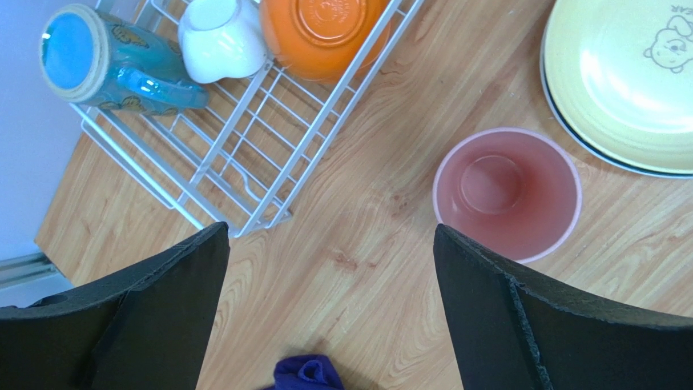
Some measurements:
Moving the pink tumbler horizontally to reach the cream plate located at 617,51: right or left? right
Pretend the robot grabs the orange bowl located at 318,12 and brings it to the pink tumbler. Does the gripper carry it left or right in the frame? right
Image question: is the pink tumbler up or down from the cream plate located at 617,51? down
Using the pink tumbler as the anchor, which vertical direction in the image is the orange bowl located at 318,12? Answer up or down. up
